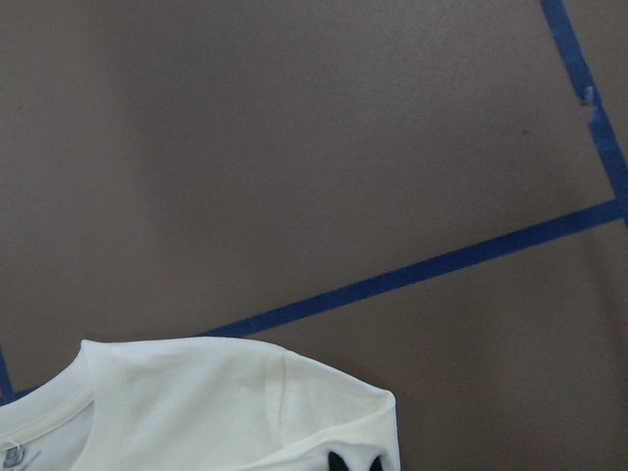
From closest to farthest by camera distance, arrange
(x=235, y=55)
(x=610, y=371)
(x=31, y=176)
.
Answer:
(x=610, y=371) < (x=235, y=55) < (x=31, y=176)

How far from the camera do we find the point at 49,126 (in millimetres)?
302

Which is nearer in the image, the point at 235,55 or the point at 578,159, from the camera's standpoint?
the point at 578,159

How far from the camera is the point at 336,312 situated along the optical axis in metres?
0.26

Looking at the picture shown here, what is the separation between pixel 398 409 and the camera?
0.25 meters

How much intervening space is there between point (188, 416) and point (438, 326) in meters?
0.16

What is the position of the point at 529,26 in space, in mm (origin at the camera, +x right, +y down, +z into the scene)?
(112, -108, 236)

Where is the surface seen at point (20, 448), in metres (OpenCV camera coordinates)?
(-0.196, 0.143, 0.299)

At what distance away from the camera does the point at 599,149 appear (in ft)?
0.75

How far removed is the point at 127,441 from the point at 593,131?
0.32m

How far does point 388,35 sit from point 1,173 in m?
0.27

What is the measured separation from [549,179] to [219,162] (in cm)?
18.4

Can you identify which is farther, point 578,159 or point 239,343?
point 239,343

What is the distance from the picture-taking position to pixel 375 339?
251 mm

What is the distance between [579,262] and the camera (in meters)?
0.23

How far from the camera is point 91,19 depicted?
0.972ft

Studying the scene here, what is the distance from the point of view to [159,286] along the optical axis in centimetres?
28.2

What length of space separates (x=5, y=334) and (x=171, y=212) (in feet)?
0.49

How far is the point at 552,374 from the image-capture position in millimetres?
231

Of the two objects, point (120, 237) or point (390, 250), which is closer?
point (390, 250)

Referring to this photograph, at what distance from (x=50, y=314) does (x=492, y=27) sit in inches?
12.58

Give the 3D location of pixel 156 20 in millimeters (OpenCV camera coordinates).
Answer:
(-100, -135, 286)

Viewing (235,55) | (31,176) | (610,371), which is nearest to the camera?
(610,371)
